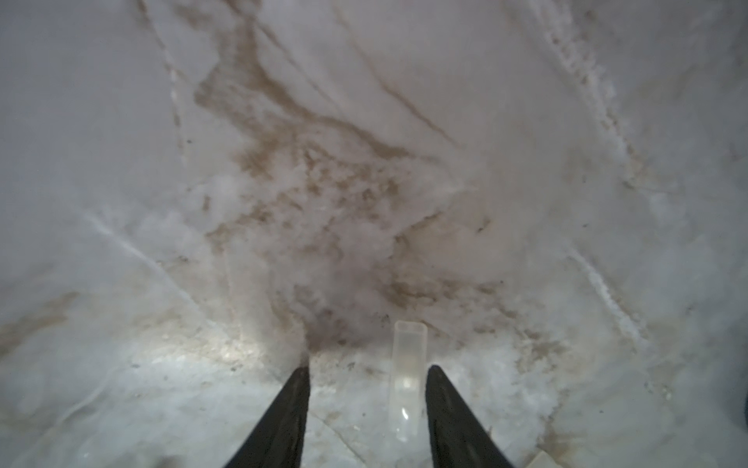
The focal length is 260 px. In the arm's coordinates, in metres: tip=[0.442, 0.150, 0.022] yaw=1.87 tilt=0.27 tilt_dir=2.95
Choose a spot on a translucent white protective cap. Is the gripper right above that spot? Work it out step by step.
Translucent white protective cap: at (409, 348)
Where the gripper would land: (368, 371)
Offset right in the picture ≈ 0.016 m
Offset up in the picture ≈ 0.009 m
Picture right, in the arm's axes = (cos(yaw), sin(yaw)) = (cos(1.87), sin(1.87)) = (-0.295, 0.956)
Picture up, in the arm's axes = (-sin(yaw), cos(yaw)) = (-0.956, -0.295)
Move = offset right × picture right + offset up × picture up = 0.016 × (-0.295, 0.956) + 0.009 × (-0.956, -0.295) = (-0.013, 0.013) m
Goal = tip + move = (0.442, 0.150) + (-0.013, 0.013) = (0.429, 0.163) m
Distance to move = √((-0.013)² + 0.013²) = 0.018 m
Lined up (within 0.02 m)? 0.018 < 0.02, so yes
